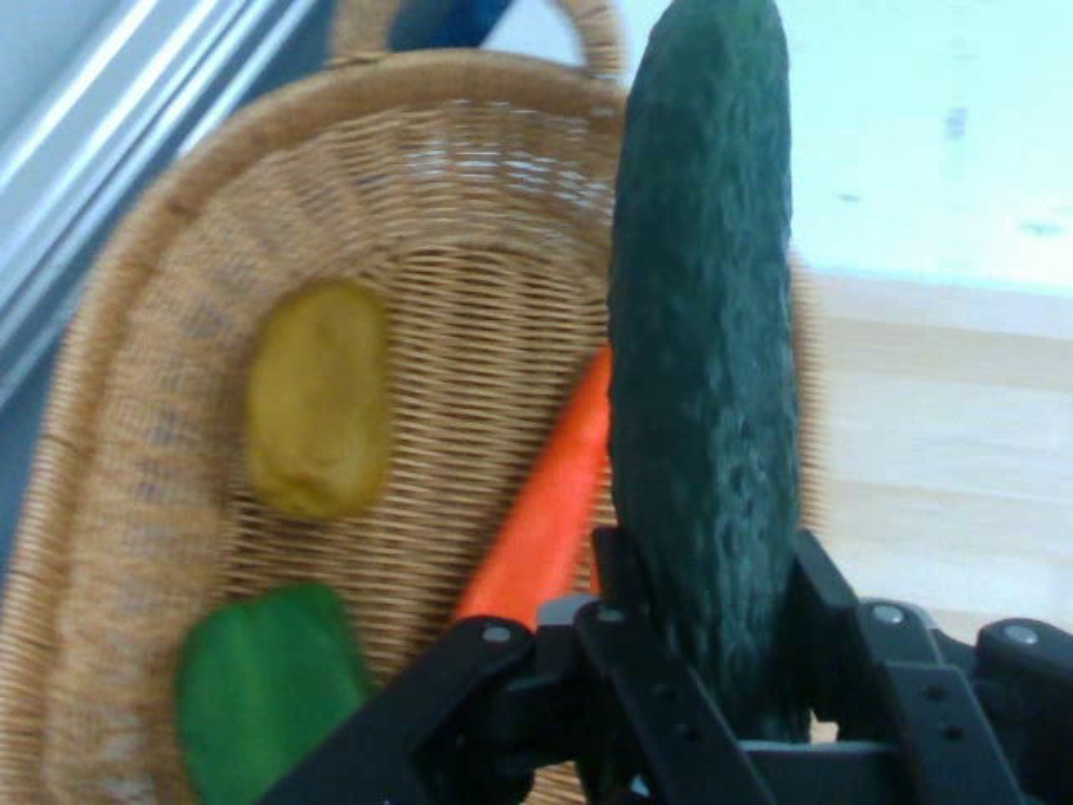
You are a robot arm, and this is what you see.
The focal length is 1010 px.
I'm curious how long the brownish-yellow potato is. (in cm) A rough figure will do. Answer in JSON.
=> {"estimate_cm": 9}
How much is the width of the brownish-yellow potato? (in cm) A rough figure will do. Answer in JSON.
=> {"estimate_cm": 5}
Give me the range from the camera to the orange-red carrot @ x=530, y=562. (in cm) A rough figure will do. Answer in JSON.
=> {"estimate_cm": 37}
